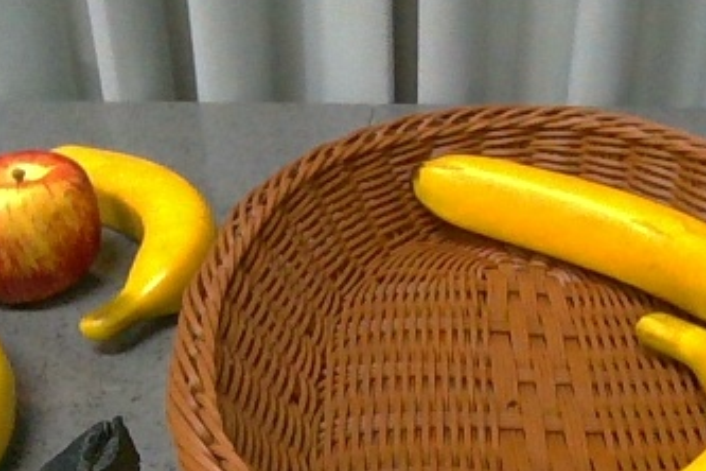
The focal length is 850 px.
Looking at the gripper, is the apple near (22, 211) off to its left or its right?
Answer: The apple near (22, 211)? left.
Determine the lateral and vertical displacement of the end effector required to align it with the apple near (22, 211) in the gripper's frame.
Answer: Go 17.1 centimetres left and 10.4 centimetres down.
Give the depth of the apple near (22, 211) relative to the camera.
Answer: Looks like 37.8 centimetres.
